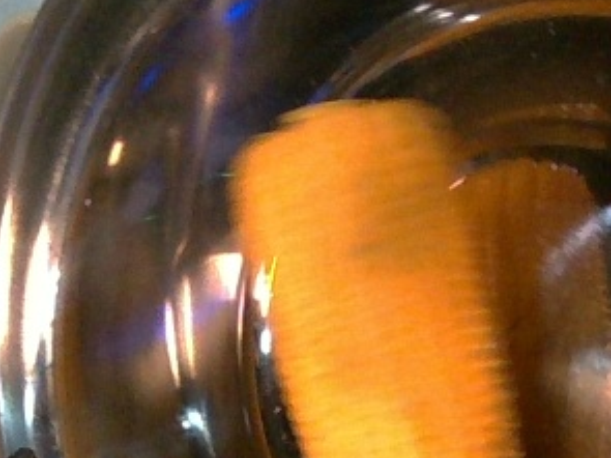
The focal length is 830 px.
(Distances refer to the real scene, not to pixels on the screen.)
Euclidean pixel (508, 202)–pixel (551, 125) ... 2.4 cm
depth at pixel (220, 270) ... 26.1 cm
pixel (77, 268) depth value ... 22.6 cm
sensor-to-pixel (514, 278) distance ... 20.9 cm
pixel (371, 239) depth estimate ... 18.1 cm
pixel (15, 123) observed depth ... 20.9 cm
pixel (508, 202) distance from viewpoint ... 20.9 cm
